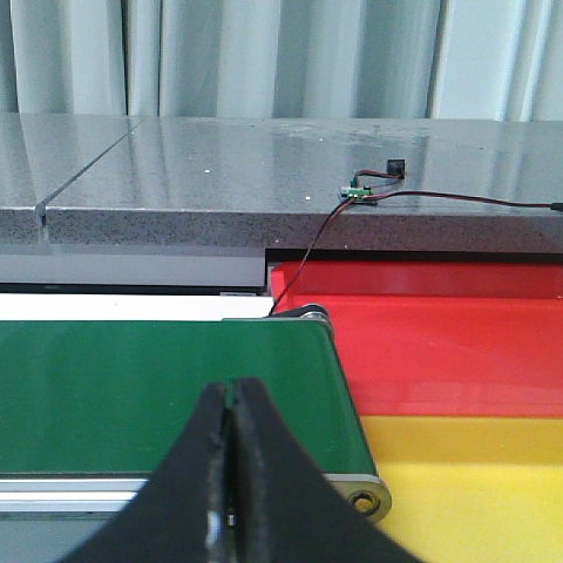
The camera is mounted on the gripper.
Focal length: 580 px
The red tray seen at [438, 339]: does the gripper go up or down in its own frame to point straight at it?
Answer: Down.
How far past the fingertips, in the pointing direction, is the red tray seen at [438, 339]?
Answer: 36.8 centimeters.
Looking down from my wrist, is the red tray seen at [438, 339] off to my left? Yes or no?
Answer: No.
